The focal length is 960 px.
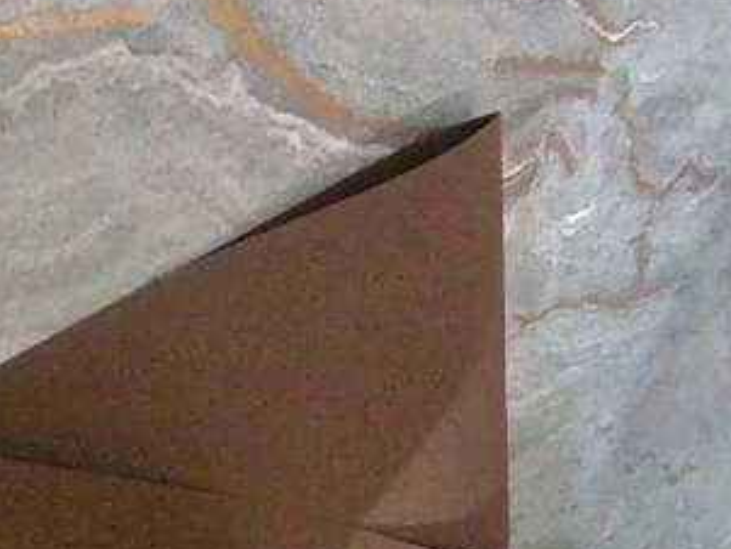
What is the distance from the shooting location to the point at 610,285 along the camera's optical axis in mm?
135

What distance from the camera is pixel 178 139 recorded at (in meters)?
0.072

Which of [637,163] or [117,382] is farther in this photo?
[637,163]

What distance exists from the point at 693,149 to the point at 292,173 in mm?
81

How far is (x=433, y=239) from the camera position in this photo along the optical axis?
3.82 inches

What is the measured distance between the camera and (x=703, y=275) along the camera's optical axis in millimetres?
160

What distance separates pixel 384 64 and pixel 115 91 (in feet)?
0.097

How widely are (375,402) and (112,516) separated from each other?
0.104 ft

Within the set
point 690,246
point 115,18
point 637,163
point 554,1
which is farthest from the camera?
point 690,246

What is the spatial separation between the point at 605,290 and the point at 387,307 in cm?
5.0

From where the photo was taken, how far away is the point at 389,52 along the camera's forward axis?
89 mm

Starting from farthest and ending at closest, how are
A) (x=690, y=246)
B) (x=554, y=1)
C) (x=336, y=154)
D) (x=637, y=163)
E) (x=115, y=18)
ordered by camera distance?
(x=690, y=246)
(x=637, y=163)
(x=554, y=1)
(x=336, y=154)
(x=115, y=18)

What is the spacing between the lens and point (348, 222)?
87 mm

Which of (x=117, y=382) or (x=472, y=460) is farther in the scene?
(x=472, y=460)

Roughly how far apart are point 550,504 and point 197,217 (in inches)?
3.27

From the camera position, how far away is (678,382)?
163mm

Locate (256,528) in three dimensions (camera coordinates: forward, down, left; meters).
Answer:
(0.087, 0.023, 0.010)

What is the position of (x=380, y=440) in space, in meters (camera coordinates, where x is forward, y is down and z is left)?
(0.098, 0.017, -0.001)

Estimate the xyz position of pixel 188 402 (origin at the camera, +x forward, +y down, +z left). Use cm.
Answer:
(7.7, 1.0, 1.5)

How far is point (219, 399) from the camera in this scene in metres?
0.080

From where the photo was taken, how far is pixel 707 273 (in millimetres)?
161

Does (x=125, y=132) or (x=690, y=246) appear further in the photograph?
(x=690, y=246)
